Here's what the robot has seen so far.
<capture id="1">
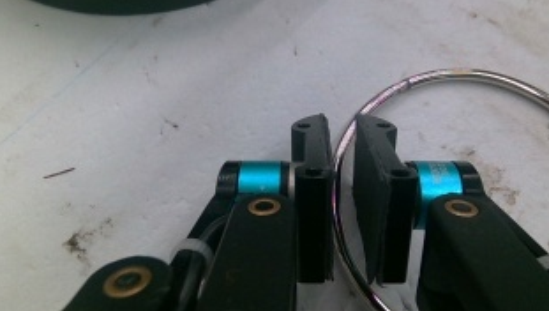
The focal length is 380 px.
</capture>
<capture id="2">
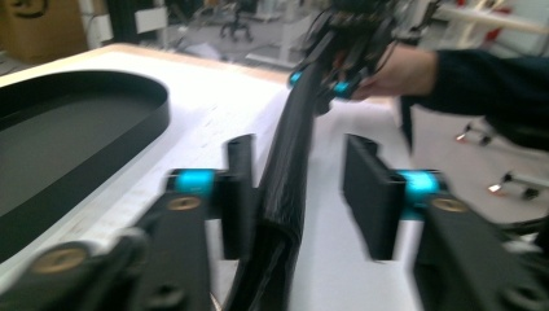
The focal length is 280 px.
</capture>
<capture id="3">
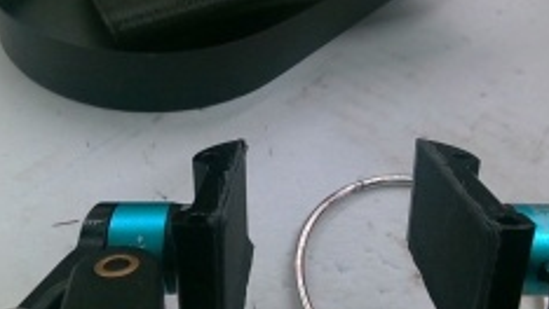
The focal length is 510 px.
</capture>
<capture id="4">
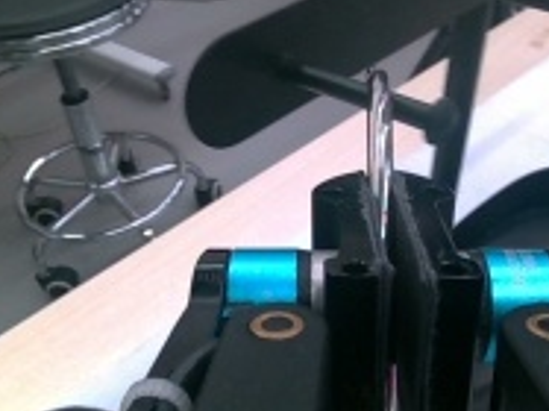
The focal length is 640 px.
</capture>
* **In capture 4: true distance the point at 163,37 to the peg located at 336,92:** 1933 mm.
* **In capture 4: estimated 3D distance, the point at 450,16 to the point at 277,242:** 222 mm.
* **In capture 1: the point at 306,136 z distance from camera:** 87 mm.
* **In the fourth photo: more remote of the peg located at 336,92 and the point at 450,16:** The point at 450,16.
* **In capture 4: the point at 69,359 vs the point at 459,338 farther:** The point at 69,359.
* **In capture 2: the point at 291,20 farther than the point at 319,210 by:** 2246 mm.
